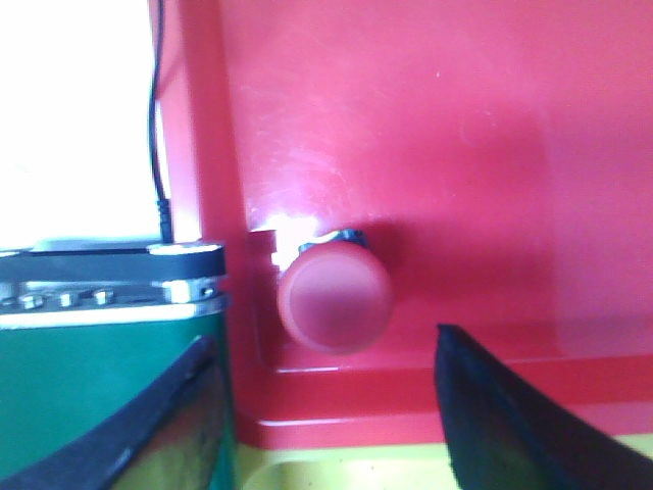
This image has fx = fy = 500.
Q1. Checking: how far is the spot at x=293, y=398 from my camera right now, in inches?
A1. Relative to the camera, the spot at x=293, y=398 sits at a depth of 8.9 in.

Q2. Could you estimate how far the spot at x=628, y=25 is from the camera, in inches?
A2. Along the camera's viewing axis, the spot at x=628, y=25 is 8.6 in out.

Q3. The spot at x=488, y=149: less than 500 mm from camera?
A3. yes

